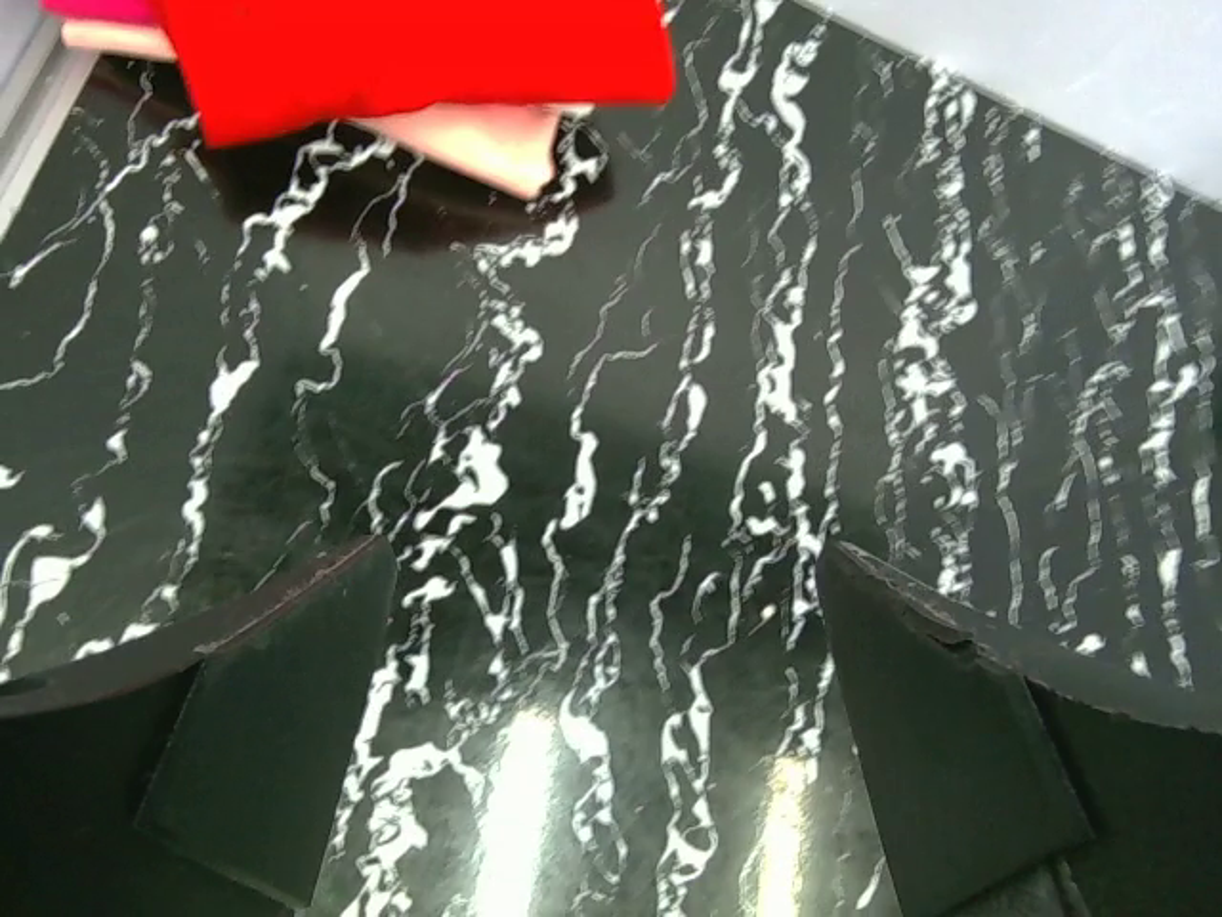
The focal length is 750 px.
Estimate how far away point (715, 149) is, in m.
0.480
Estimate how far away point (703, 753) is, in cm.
37.9
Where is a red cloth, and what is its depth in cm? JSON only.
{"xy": [273, 67], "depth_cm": 32.7}
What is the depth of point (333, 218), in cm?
38.8
